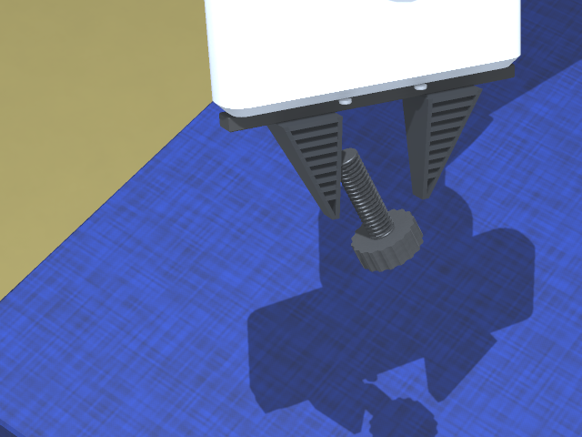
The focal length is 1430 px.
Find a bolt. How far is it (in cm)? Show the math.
Pixel: (379, 226)
Endpoints: (342, 150), (399, 264)
Span in pixels = √((399 − 342)² + (264 − 150)²) = 127 px
True span ≈ 5.3 cm
Depth = focal length × true span ÷ span in pixels = 1430 × 5.3 ÷ 127 = 59.7 cm
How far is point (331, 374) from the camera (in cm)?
77.0
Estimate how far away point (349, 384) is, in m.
0.766
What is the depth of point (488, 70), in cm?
58.6
